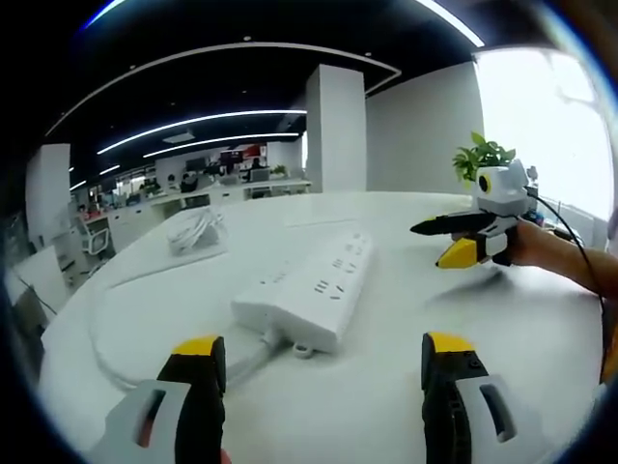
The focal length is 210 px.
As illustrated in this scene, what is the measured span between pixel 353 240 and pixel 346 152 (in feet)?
8.711

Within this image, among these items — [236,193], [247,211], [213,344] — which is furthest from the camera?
[236,193]

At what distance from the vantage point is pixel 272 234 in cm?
39.9

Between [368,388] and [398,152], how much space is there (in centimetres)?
345.5

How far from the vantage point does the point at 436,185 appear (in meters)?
2.342

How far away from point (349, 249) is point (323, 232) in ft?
0.548

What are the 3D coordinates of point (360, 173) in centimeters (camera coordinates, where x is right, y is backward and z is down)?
(60.5, -275.4, -97.6)

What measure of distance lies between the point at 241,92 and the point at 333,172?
9.286 feet

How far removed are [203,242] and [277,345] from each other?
0.912ft

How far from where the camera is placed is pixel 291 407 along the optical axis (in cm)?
9.0

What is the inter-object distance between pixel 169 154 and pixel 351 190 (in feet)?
16.136

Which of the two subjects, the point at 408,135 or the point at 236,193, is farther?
the point at 408,135

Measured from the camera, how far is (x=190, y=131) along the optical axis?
157.00 inches

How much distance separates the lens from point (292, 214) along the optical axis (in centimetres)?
56.1

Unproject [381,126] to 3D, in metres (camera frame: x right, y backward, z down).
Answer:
(1.142, -3.114, -2.075)

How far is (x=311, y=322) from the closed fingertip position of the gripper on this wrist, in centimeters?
0.6

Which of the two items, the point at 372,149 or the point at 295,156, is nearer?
the point at 372,149

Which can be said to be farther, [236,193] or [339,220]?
[236,193]

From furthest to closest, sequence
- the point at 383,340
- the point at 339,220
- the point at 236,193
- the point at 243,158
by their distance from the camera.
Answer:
1. the point at 243,158
2. the point at 236,193
3. the point at 339,220
4. the point at 383,340

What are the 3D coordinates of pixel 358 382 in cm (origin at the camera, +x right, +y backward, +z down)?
(2.6, -10.6, 8.9)

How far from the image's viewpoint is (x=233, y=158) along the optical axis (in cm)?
463.8

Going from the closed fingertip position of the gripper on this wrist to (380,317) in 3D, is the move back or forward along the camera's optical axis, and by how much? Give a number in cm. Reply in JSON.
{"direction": "forward", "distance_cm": 4.2}

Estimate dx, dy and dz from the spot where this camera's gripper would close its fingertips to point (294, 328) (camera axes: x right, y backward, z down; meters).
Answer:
(-0.014, -0.011, 0.010)

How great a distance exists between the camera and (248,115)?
4190 millimetres

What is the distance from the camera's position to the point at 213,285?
0.222 metres

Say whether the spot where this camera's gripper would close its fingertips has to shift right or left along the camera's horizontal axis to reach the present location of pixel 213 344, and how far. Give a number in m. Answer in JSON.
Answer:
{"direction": "left", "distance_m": 0.045}

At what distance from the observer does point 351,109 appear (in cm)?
242.5
